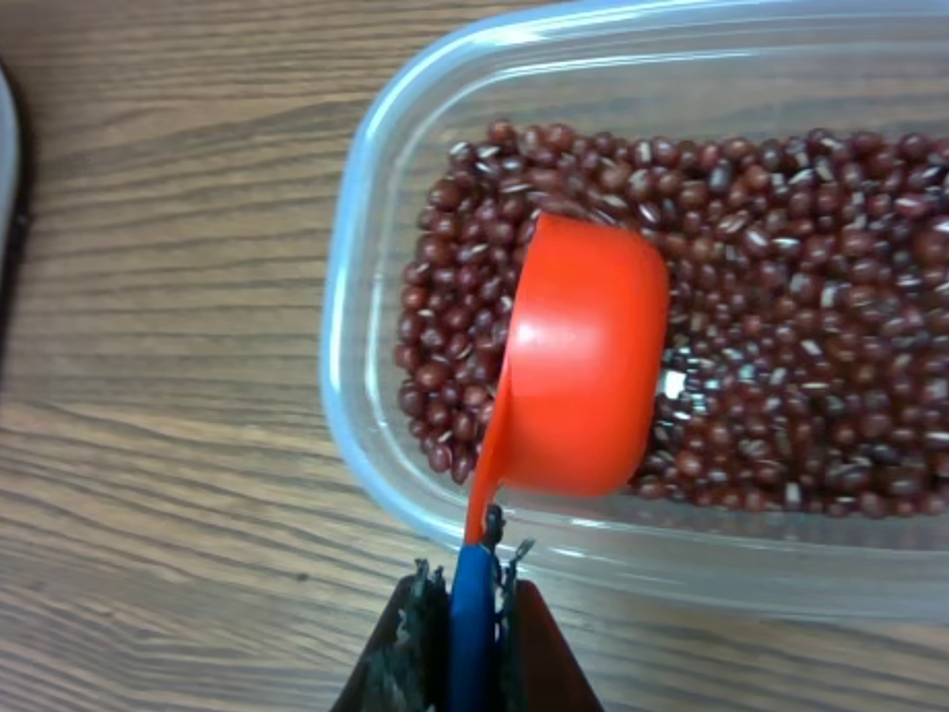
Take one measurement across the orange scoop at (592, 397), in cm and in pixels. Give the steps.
Real size ≈ 3.0 cm
Edge pixels: (501, 376), (650, 411)
Apparent size = √((650 - 501)² + (411 - 376)²) = 153 px
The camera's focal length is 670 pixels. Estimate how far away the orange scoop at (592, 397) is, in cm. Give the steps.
Depth = focal length × real size / apparent size = 670 × 3.0 / 153 = 13.1 cm
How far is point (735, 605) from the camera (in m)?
0.182
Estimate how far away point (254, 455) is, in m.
0.228
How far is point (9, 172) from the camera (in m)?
0.261
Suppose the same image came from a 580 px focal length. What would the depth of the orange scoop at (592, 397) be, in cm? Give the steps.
Depth = focal length × real size / apparent size = 580 × 3.0 / 153 = 11.4 cm
